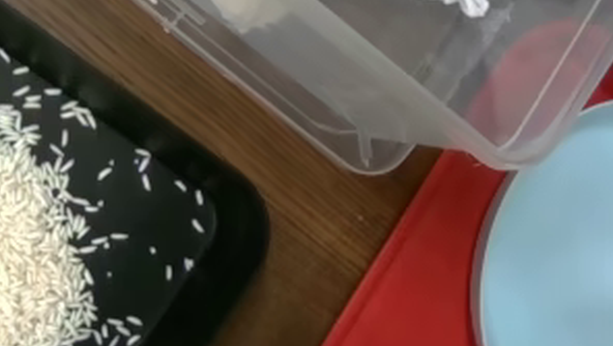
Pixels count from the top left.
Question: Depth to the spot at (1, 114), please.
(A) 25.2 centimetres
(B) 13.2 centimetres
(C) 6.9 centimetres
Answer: (A)

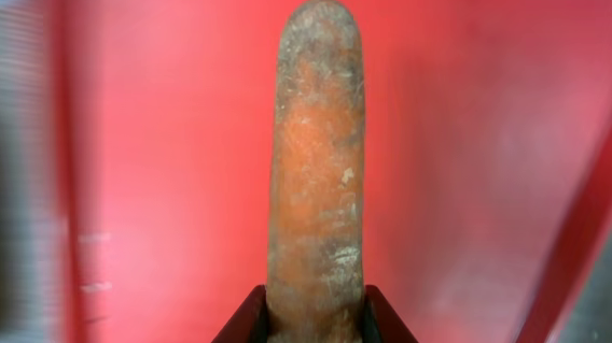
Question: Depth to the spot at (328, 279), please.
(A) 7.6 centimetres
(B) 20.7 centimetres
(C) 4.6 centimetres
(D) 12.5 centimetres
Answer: (A)

